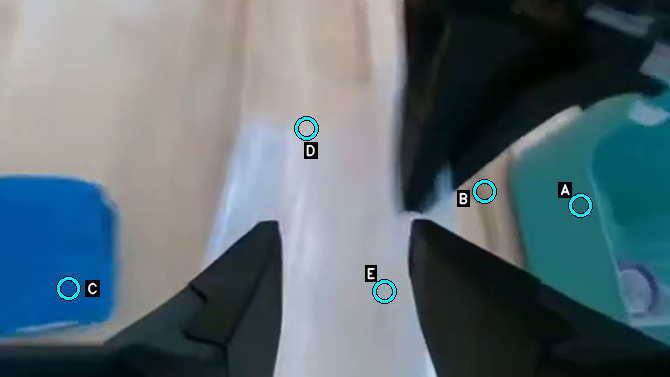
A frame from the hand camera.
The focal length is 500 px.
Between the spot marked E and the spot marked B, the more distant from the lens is the spot marked B.
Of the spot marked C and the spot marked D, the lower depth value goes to the spot marked C.
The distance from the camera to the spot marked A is 14.4 inches.
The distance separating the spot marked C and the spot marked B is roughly 12.9 inches.
